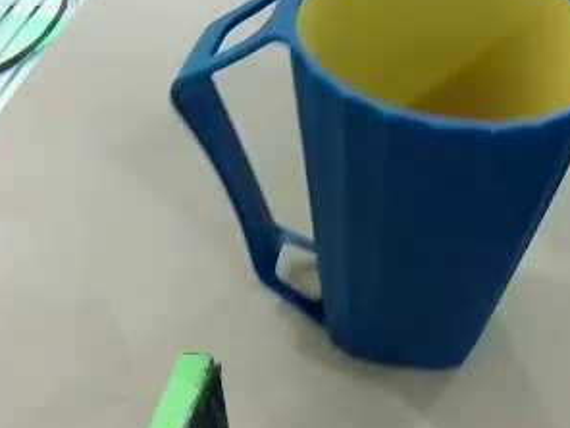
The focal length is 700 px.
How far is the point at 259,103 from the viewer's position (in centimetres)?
31.5

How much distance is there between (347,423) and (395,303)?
0.049 metres

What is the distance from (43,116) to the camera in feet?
1.029

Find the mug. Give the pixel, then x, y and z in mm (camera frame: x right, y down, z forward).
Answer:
(422, 151), at (27, -12, 137)

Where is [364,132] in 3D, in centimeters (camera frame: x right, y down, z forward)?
(1.6, -1.7, 14.0)

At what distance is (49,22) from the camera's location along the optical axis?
1.996 ft

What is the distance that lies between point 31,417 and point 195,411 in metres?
0.122

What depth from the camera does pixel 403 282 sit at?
7.09 inches

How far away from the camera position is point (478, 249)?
164 millimetres

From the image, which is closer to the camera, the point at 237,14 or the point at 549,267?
the point at 237,14

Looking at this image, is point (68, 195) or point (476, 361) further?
point (68, 195)

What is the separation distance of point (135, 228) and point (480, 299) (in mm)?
139

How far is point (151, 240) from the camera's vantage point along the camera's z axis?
265 millimetres

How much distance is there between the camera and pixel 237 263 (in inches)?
10.08

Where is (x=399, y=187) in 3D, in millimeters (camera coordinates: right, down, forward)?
(24, -6, 148)

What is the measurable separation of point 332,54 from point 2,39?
20.15 inches

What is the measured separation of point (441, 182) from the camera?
143mm
